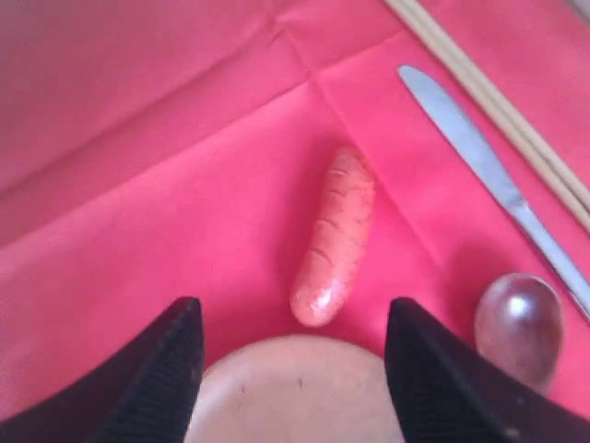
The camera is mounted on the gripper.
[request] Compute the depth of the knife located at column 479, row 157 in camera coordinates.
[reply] 24.8 centimeters
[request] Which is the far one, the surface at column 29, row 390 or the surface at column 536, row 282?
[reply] the surface at column 29, row 390
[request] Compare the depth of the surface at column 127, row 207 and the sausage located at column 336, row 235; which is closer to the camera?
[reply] the sausage located at column 336, row 235
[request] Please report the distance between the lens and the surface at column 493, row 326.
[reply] 21.1 centimeters
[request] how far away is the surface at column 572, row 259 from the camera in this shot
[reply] 22.7 centimeters
